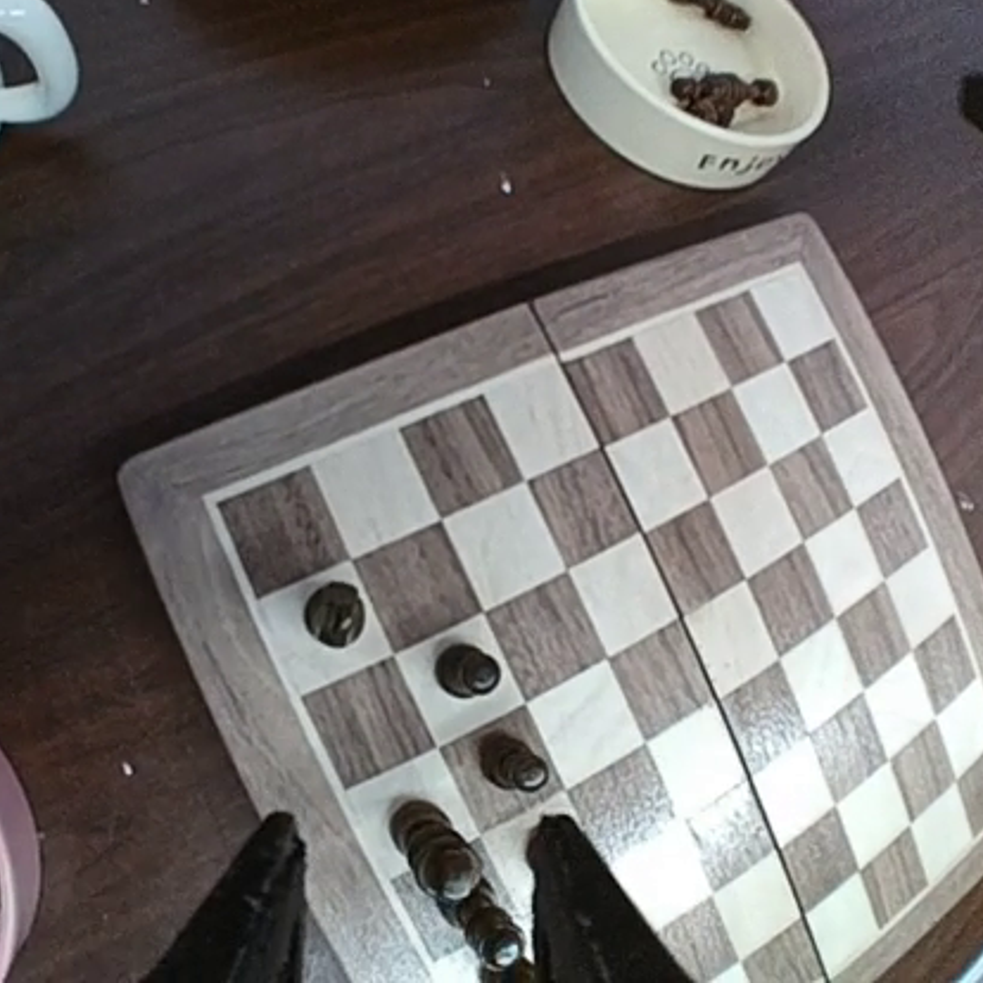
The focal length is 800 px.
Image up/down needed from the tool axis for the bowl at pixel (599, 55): Up.
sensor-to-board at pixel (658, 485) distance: 25.5 cm.
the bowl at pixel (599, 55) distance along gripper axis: 26.3 cm.
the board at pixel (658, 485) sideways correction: Right 7.8 cm.
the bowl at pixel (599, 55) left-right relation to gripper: Right.
